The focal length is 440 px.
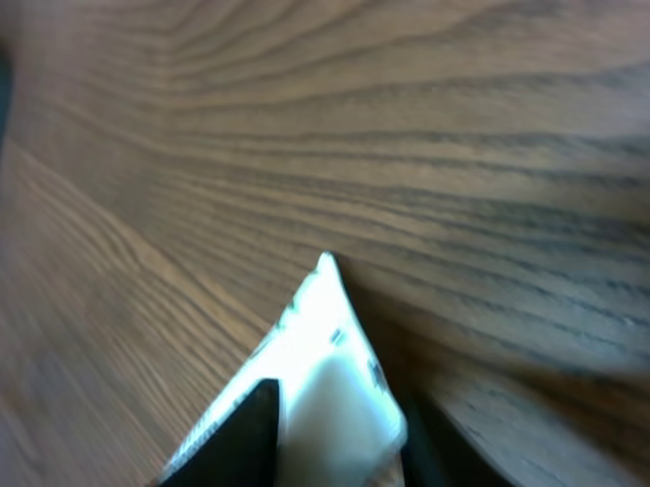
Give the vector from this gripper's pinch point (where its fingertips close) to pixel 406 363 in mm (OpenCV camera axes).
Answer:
(21, 0, 32)

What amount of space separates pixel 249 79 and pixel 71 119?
16.4 centimetres

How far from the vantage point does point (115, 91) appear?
245 mm

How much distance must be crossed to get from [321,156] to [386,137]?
0.03 metres

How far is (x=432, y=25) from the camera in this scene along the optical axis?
129mm

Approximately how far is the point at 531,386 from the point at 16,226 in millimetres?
352

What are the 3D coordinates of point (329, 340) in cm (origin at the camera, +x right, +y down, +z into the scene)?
(0.1, 2.3, 10.6)

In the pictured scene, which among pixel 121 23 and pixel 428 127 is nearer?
pixel 428 127

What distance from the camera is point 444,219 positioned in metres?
0.12

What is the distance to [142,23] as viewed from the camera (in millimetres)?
232

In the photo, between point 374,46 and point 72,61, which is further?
point 72,61

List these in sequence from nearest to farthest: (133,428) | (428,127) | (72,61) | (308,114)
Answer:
(428,127), (308,114), (133,428), (72,61)

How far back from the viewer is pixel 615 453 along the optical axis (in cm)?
9.4

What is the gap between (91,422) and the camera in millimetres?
238

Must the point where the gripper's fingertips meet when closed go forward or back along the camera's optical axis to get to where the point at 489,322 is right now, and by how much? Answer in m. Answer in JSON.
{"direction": "forward", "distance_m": 0.018}

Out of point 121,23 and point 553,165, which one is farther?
point 121,23

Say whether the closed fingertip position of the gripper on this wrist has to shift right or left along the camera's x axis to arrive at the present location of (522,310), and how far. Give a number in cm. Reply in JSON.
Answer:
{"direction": "right", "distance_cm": 4.6}

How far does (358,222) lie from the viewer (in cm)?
14.1

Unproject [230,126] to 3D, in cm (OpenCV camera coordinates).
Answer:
(-3.9, -4.8, 18.2)

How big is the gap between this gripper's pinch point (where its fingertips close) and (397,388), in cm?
3.8

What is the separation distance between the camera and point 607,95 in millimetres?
100

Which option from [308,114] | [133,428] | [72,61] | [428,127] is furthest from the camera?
[72,61]

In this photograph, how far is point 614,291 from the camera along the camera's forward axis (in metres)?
0.10

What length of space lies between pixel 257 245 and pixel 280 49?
0.07 meters

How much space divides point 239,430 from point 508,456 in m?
0.07

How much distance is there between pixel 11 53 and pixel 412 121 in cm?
37.2

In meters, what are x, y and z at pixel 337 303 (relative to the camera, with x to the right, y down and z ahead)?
(0.004, 0.017, 0.122)
